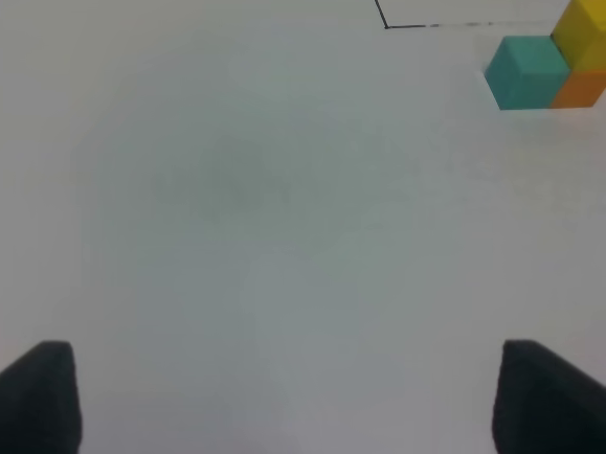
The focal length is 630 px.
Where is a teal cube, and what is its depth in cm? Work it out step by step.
Location: (528, 71)
Opposite edges: (485, 73), (568, 73)
Span in the image = 568 - 485 = 83 px
True span ≈ 6.2 cm
Distance = focal length × true span / span in the image = 630 × 6.2 / 83 = 47.1 cm
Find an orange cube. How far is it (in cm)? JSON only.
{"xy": [583, 87], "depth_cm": 48.8}
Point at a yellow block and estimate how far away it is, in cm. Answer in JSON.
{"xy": [579, 35], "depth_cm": 46.2}
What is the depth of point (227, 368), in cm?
35.1
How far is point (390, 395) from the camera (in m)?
0.35
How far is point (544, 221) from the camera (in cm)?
43.8
